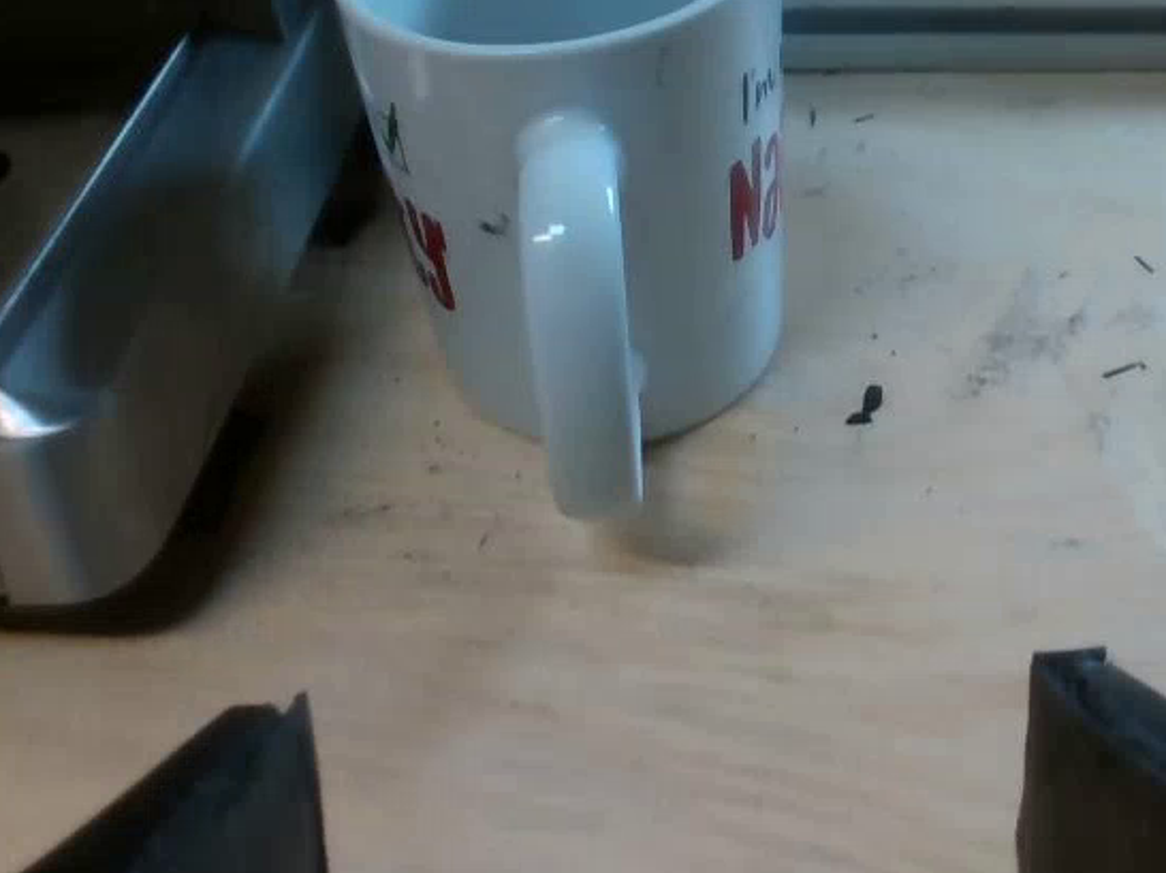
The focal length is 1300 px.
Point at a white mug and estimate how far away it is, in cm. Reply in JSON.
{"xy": [575, 103], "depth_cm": 21.7}
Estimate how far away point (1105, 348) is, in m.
0.291
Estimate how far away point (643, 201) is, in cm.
23.4
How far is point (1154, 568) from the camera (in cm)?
25.0
